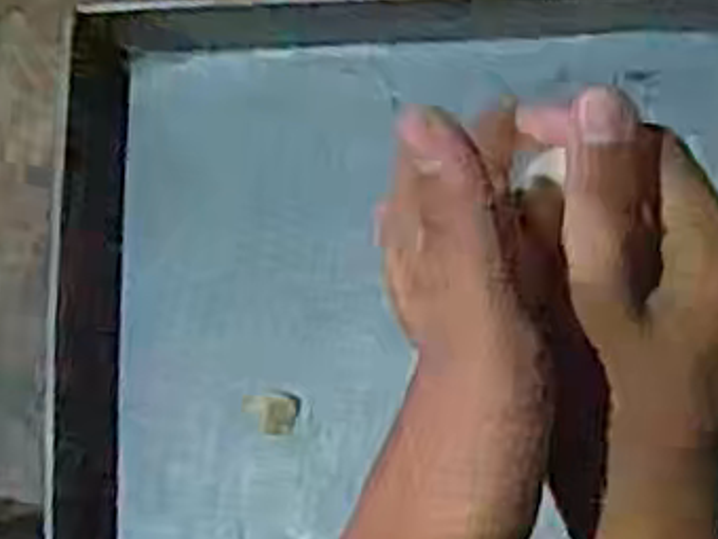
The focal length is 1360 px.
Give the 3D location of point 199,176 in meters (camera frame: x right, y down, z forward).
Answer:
(-0.087, -0.051, 0.792)

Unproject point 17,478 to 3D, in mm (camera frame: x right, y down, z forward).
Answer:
(-184, 116, 770)

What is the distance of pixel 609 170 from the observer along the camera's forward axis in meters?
0.38

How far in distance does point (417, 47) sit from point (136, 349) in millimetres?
239

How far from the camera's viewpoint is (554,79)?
79.0cm

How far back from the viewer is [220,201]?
79.1cm

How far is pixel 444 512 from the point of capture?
1.112 ft

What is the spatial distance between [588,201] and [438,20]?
1.500 feet

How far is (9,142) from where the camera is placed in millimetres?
837

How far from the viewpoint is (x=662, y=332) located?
0.38 metres

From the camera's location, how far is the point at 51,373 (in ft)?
2.44

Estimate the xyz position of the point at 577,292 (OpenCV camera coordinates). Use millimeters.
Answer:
(62, 6, 381)

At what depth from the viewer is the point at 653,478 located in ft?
1.22

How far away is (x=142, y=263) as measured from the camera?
2.583 ft
